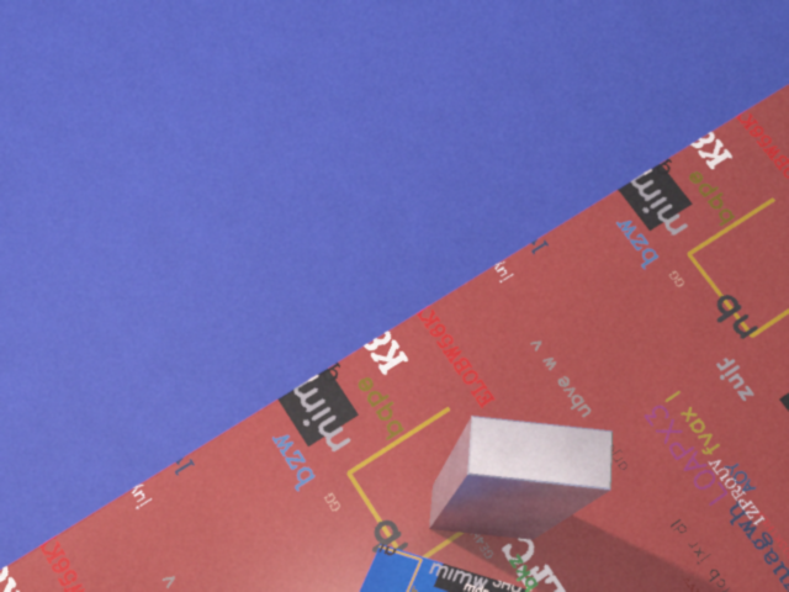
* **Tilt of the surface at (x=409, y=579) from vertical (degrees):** 41
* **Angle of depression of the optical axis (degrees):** 71
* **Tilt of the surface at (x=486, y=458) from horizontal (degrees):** 0
